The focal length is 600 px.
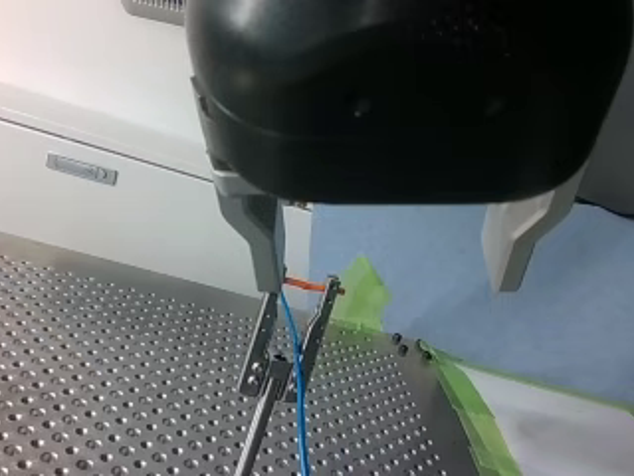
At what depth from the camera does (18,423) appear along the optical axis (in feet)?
1.21

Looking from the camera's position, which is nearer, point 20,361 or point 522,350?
point 20,361

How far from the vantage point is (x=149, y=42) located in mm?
1205

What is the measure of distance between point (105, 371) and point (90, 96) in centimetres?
91.2

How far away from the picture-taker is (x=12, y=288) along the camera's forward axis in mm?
535

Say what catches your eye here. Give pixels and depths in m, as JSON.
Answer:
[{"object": "clip", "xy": [278, 375], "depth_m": 0.278}]

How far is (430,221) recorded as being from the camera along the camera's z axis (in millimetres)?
1081

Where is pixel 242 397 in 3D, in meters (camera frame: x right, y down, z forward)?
(-0.059, 0.127, 0.477)

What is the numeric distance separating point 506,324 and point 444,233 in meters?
0.21

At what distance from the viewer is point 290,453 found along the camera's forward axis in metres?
0.42

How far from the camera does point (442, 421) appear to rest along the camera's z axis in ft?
1.77

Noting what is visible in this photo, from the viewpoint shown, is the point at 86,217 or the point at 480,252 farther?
the point at 86,217

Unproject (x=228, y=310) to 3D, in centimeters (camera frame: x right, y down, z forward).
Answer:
(-9.2, 7.6, 63.2)

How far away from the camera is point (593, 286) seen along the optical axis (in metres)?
1.00

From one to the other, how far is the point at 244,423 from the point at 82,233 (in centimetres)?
79.1

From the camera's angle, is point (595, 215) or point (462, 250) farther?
point (595, 215)

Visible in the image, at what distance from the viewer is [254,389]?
0.907ft

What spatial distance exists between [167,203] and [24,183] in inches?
9.63
